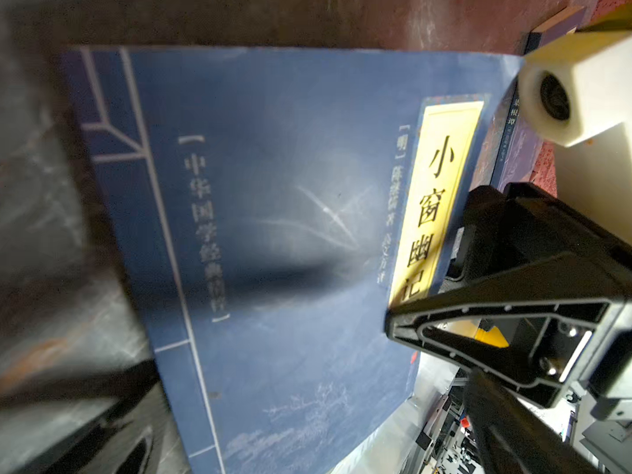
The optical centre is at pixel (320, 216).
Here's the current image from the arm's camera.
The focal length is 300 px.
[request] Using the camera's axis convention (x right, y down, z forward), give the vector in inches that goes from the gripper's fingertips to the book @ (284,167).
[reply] -0.3, -2.5, -0.6
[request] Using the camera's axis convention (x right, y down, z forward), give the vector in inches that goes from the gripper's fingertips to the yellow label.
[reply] 1.8, -3.2, 0.4
